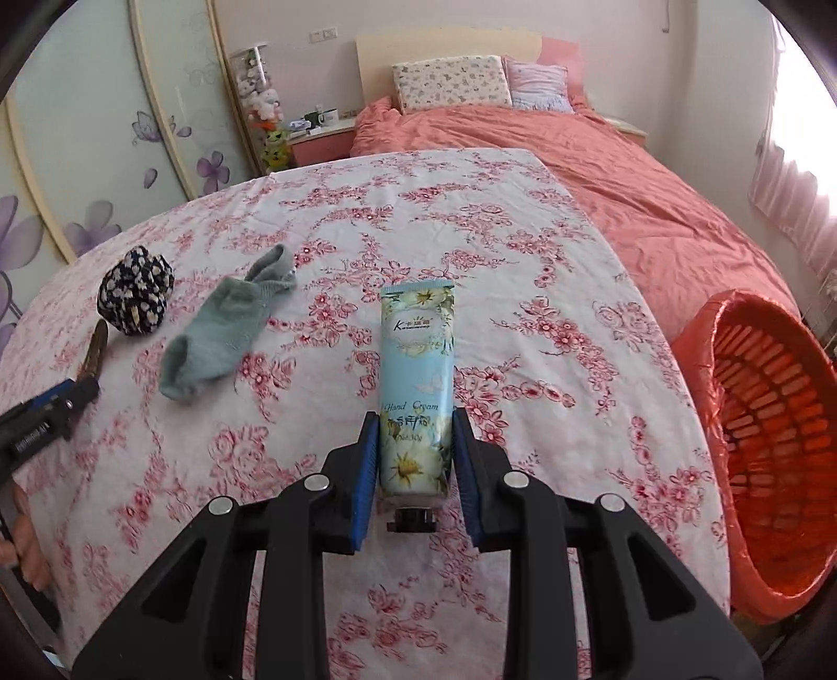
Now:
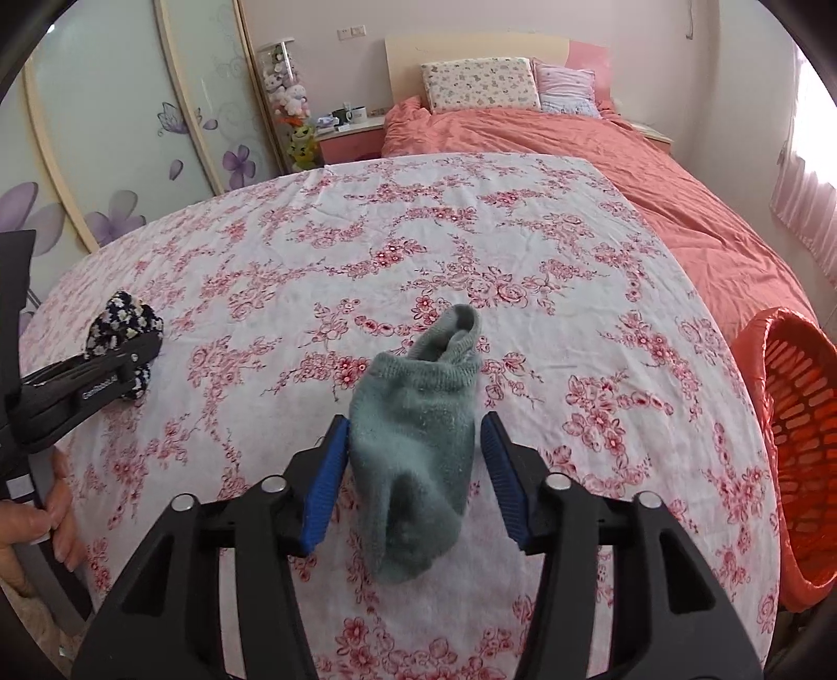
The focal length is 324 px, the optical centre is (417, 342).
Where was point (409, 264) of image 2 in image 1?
[316, 265]
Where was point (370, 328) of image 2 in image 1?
[271, 326]
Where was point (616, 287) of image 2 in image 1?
[525, 274]
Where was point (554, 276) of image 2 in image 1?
[454, 267]
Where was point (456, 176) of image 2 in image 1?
[385, 175]
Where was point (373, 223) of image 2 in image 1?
[297, 227]
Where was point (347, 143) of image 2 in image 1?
[319, 145]
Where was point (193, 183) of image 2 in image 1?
[167, 190]
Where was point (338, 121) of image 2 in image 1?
[309, 124]
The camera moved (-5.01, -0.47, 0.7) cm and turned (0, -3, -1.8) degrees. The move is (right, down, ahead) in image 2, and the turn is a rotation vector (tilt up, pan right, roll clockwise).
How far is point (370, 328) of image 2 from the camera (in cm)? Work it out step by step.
Same point in image 1: (271, 326)
Lens distortion: too large to triangulate
Depth by eye ≈ 17.1 cm
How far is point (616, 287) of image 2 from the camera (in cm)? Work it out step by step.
Same point in image 1: (525, 274)
Lens distortion: too large to triangulate
Depth by eye ≈ 17.3 cm
